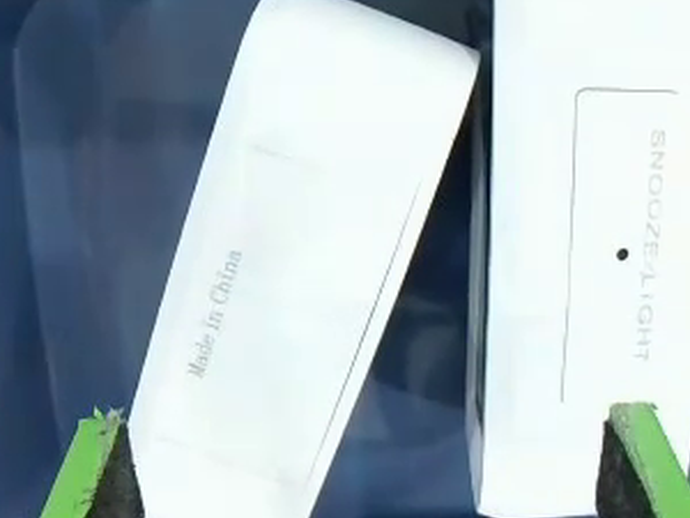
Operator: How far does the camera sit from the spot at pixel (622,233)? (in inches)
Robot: 6.5
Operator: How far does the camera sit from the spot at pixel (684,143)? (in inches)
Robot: 6.3
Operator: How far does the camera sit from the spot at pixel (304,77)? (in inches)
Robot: 6.4
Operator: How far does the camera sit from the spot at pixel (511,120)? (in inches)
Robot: 6.5
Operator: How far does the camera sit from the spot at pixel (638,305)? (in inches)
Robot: 6.7
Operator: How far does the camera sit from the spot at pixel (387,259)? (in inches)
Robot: 6.7
